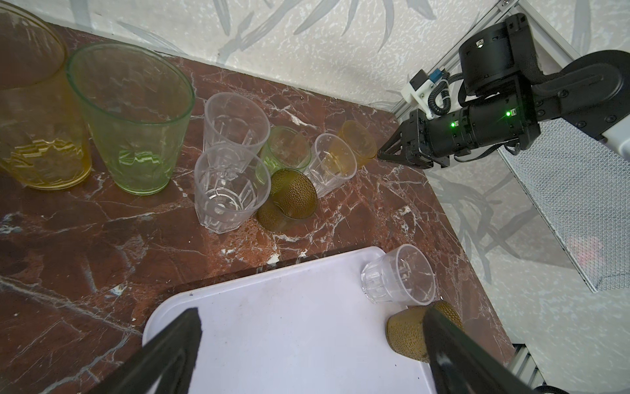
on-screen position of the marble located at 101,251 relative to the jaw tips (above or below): above
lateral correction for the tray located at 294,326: left
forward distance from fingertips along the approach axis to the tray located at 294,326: 13.2 cm
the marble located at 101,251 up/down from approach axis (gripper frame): down 6.6 cm
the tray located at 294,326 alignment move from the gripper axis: left 2.4 cm, then down 19.2 cm
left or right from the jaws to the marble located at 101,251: left
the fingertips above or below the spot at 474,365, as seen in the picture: above
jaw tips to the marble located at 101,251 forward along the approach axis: 12.7 cm
